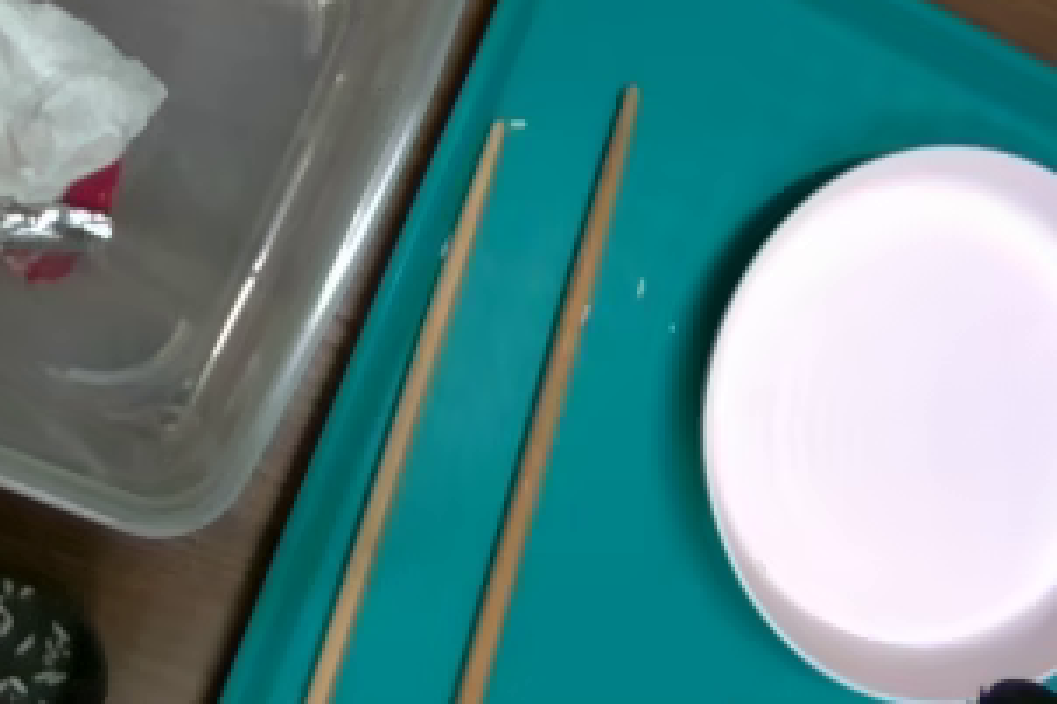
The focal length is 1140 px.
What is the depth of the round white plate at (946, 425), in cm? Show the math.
Physical span ≈ 18.6 cm
Edges: (945, 148), (945, 702)
Span in the image = 702 - 148 = 554 px
Depth = focal length * physical span / span in the image = 1140 * 18.6 / 554 = 38.3 cm
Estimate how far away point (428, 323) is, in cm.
35.3
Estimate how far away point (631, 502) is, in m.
0.371
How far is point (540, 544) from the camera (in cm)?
36.4
